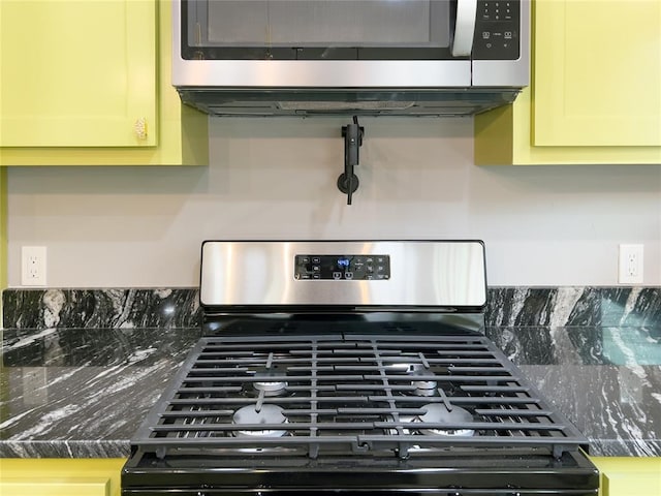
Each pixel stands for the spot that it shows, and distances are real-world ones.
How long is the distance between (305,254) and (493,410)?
66 centimetres

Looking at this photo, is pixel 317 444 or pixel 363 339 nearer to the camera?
pixel 317 444

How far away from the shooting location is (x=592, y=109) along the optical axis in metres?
1.32

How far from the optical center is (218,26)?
1215 millimetres

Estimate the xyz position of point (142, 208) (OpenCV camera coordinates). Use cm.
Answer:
(-51, -11, 165)

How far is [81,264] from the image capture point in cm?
166

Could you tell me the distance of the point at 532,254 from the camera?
1666 millimetres

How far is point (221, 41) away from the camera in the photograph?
1218mm

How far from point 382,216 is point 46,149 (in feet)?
2.74

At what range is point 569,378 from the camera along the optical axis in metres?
1.24

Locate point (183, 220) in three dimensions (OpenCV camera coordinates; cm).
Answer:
(-40, -7, 165)

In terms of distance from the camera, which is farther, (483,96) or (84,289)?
(84,289)

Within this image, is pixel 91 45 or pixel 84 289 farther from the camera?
pixel 84 289

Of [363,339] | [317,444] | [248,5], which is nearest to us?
[317,444]

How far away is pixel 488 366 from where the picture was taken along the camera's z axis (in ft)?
4.33

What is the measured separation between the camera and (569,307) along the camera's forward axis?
1.65 m

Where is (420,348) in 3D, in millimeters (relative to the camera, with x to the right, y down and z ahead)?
(212, 237, 1442)

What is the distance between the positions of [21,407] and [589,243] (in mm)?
1407

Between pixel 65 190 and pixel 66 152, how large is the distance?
0.31 metres

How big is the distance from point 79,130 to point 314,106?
0.53 meters

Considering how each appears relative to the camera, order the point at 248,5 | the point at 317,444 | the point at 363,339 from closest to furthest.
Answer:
the point at 317,444
the point at 248,5
the point at 363,339

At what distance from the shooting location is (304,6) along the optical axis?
121cm

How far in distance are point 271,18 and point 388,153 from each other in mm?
546
